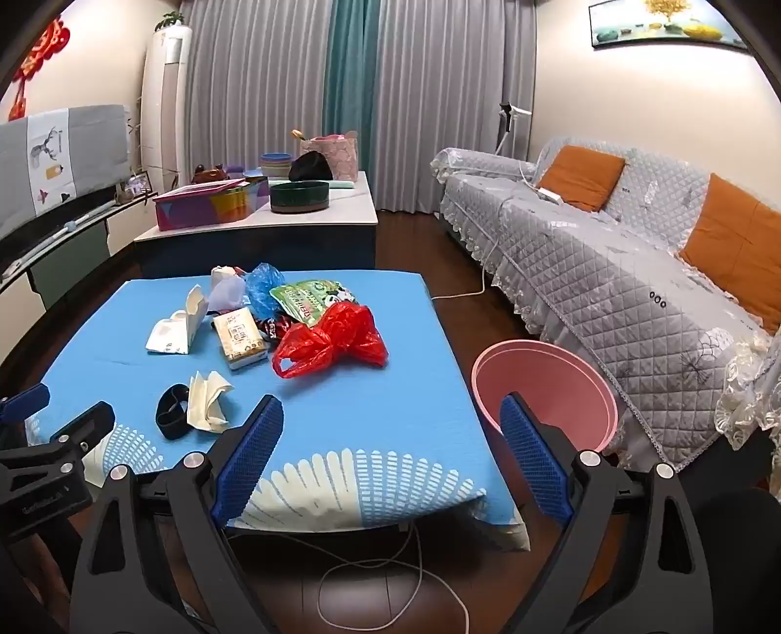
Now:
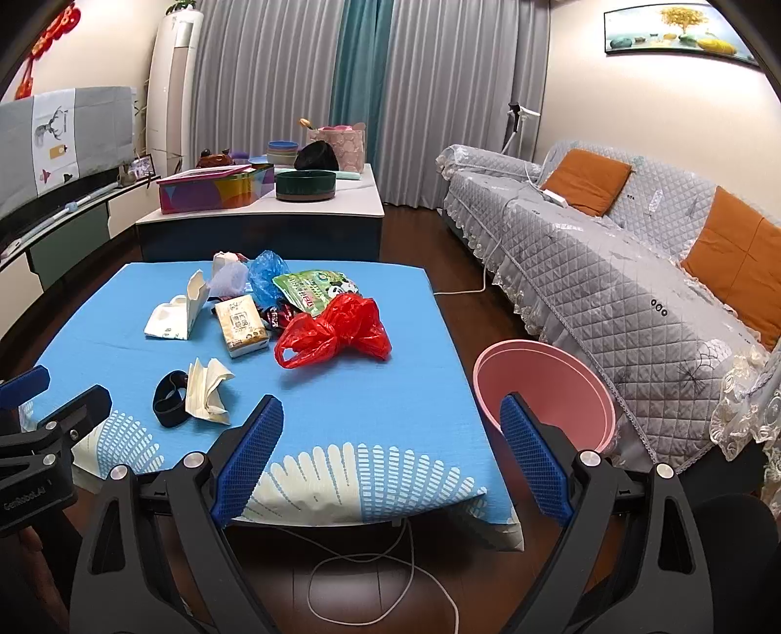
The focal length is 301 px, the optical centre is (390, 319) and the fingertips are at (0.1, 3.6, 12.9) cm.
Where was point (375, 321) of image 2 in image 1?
[371, 328]
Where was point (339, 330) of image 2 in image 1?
[336, 338]
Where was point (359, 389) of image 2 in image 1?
[356, 395]
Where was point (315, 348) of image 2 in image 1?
[312, 358]
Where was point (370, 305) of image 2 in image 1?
[365, 312]
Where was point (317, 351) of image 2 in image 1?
[314, 360]
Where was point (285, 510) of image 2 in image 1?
[286, 517]
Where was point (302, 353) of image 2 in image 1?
[299, 363]
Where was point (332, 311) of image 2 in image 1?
[328, 320]
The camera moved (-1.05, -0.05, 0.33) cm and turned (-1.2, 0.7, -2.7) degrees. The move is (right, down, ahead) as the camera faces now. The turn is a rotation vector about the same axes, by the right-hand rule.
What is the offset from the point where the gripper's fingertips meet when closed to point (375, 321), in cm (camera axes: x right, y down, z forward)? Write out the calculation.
In image 1: (371, 328)
Lens distortion: small
Corrected for the turn = (371, 328) rotated by (1.2, -0.7, 2.7) degrees = (367, 321)
Shift in x = 367 - 375 = -8 px, too small to triangulate
Estimated depth ≈ 35.8 cm
Right of the camera = (x - centre x) * depth / focal length = (375 - 390) * 35.8 / 301 = -1.8 cm
Down from the camera = (y - centre y) * depth / focal length = (321 - 319) * 35.8 / 301 = 0.2 cm
Offset = (right, down, depth) - fingertips = (-1.8, 0.2, 35.8) - (0.1, 3.6, 12.9) = (-1.9, -3.4, 22.9) cm
Between the fingers? no
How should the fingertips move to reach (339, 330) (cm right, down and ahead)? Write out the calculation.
In image 1: (336, 338)
Lens distortion: small
Corrected for the turn = (336, 338) rotated by (1.2, -0.7, 2.7) degrees = (332, 329)
Shift in x = 332 - 339 = -7 px, too small to triangulate
Estimated depth ≈ 34.2 cm
Right of the camera = (x - centre x) * depth / focal length = (339 - 390) * 34.2 / 301 = -5.8 cm
Down from the camera = (y - centre y) * depth / focal length = (330 - 319) * 34.2 / 301 = 1.2 cm
Offset = (right, down, depth) - fingertips = (-5.8, 1.2, 34.2) - (0.1, 3.6, 12.9) = (-5.9, -2.4, 21.3) cm
Between the fingers? no
